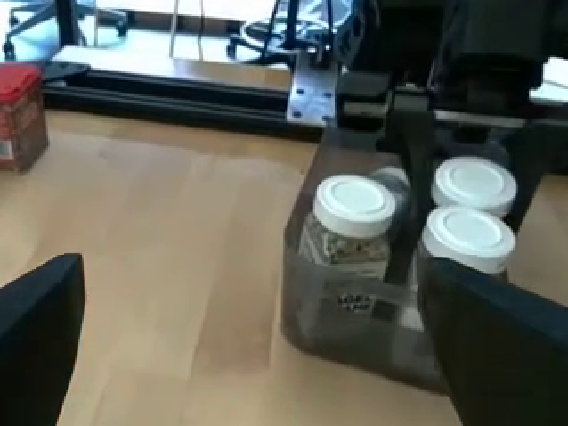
<question>Quick one: depth of pixel (93, 65)? [inches]</question>
<answer>26.5 inches</answer>
<question>Let me know the depth of pixel (114, 34). [inches]</question>
<answer>117.9 inches</answer>
<question>For pixel (314, 330) and pixel (510, 303), how much farther from the camera is the first? [inches]</question>
<answer>11.2 inches</answer>
<question>What's the distance from my viewpoint to pixel (298, 253)? [inches]</question>
<answer>14.0 inches</answer>
<question>the camera and pixel (164, 352) less than 30 inches apart?</question>
<answer>Yes</answer>
<question>Straight-line distance, pixel (114, 34) to pixel (164, 352)? [inches]</question>
<answer>116.2 inches</answer>
<question>Estimate how far from the lens pixel (351, 230) is. [inches]</question>
<answer>13.1 inches</answer>
